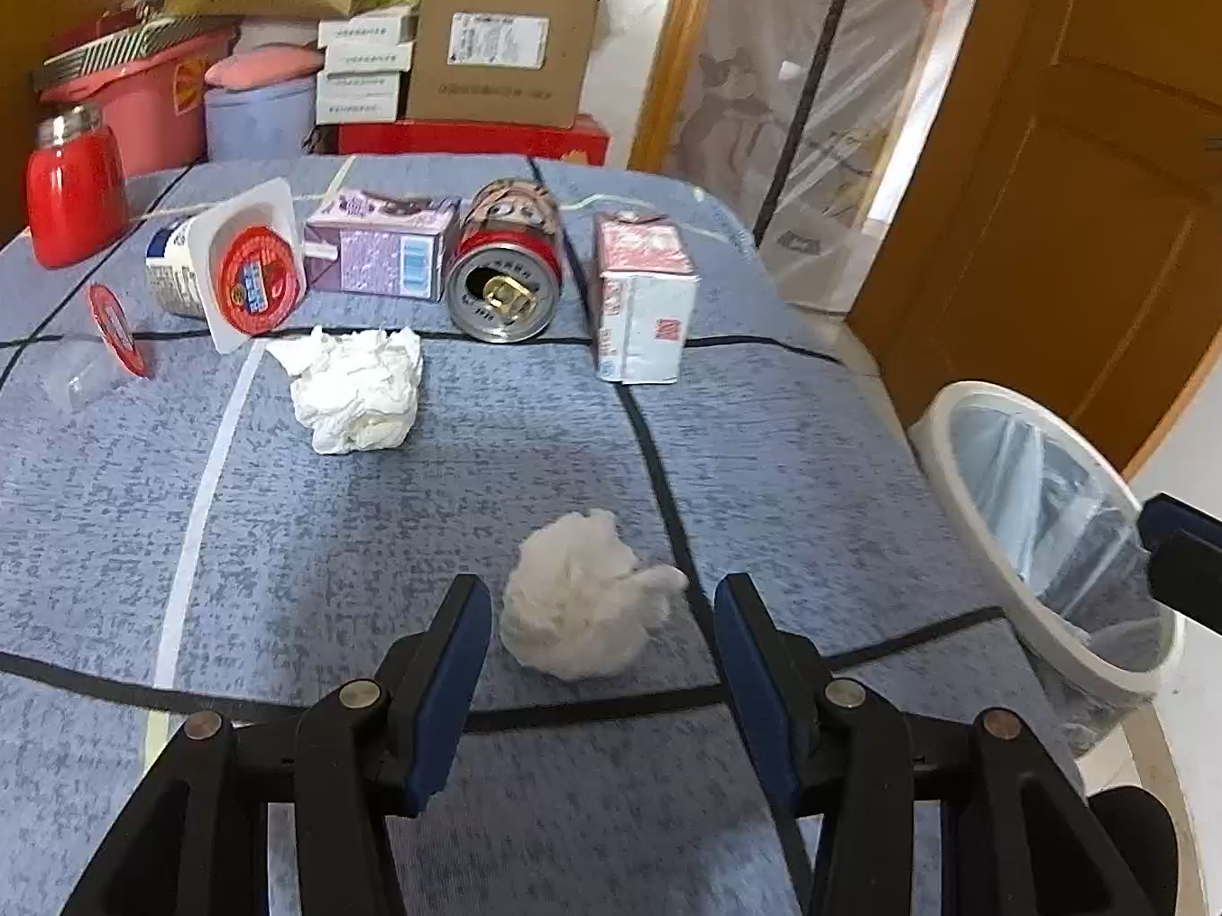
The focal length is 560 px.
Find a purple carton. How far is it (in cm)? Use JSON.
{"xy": [383, 244], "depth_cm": 22.7}
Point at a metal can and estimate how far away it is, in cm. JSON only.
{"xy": [509, 276], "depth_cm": 22.0}
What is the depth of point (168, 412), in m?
0.164
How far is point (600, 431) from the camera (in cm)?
20.6
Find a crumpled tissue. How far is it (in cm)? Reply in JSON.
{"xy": [356, 389], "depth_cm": 15.6}
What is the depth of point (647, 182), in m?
0.442
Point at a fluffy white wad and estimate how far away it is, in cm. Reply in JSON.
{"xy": [582, 609], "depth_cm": 12.4}
